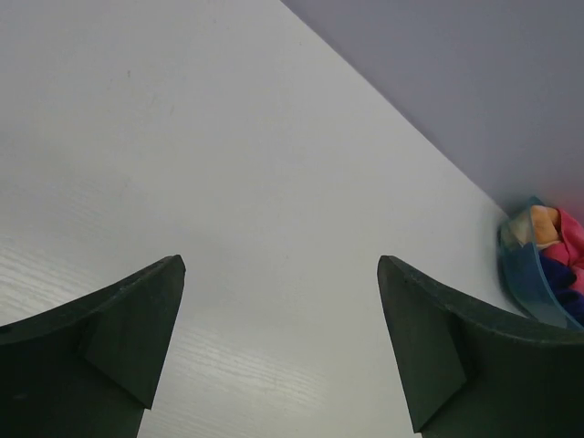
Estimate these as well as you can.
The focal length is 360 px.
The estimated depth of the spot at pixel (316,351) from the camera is 400 millimeters.
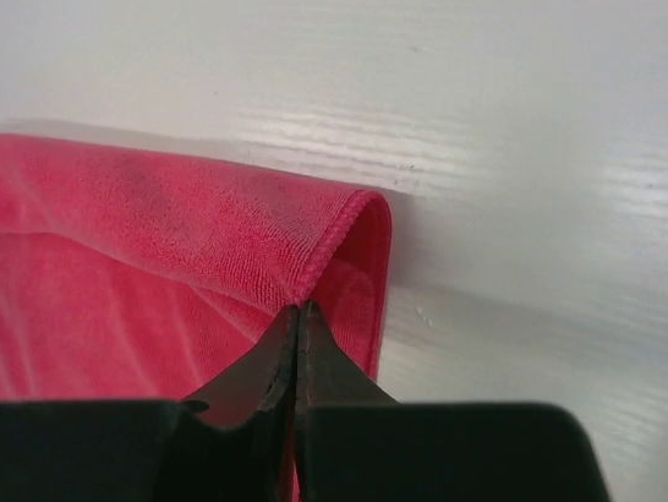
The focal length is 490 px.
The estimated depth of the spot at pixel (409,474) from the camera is 31 millimeters.
